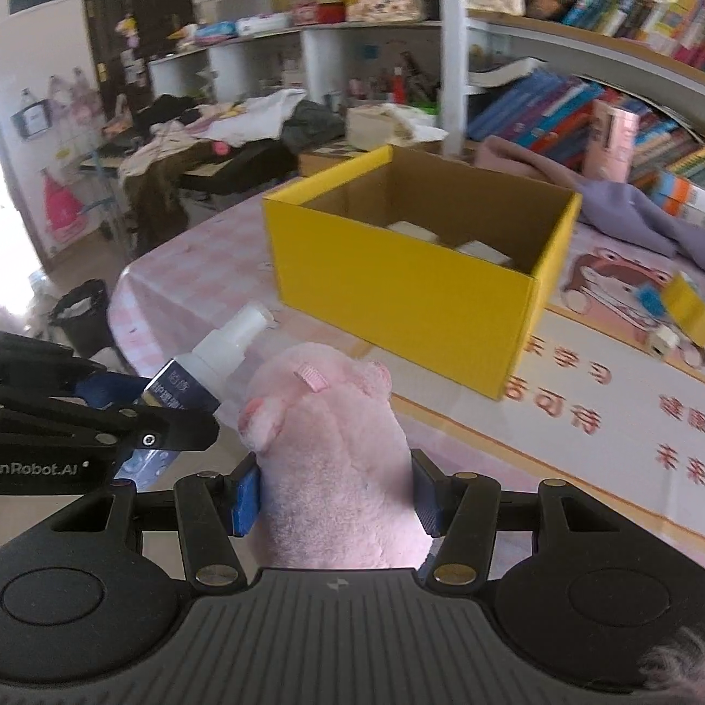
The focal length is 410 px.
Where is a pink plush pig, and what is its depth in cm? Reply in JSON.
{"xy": [332, 466], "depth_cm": 10.9}
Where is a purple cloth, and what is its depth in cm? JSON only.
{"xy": [620, 211], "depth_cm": 47.2}
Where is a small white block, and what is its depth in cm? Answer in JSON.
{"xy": [665, 339], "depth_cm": 30.9}
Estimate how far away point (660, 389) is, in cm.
29.7
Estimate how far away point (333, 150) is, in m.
0.654
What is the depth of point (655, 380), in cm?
30.4
